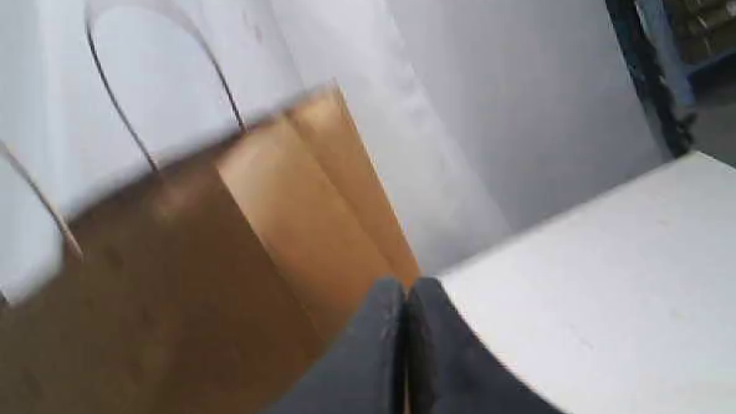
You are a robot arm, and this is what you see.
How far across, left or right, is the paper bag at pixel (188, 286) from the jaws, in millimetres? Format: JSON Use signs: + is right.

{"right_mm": -101}

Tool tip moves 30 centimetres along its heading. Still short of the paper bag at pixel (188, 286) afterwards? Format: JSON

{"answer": false}

